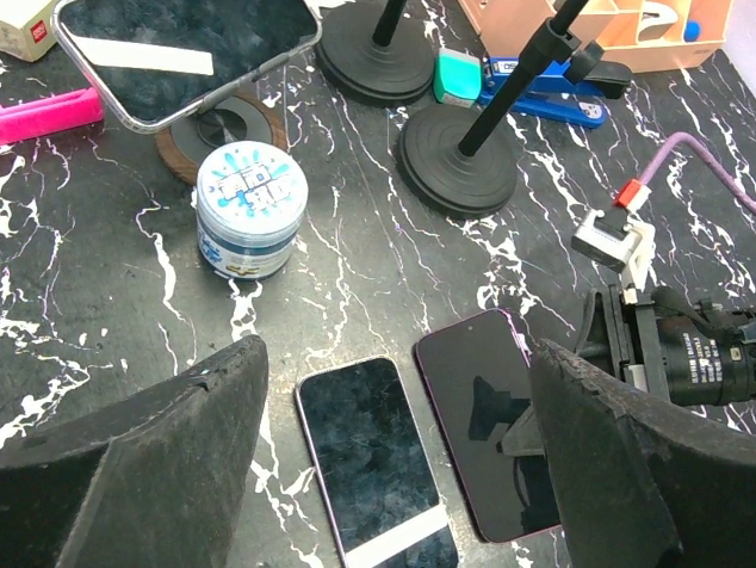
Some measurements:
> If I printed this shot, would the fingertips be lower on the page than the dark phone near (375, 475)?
no
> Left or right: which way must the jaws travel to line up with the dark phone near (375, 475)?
left
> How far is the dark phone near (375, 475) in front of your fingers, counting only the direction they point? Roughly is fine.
3cm
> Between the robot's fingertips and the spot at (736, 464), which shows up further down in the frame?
the spot at (736, 464)
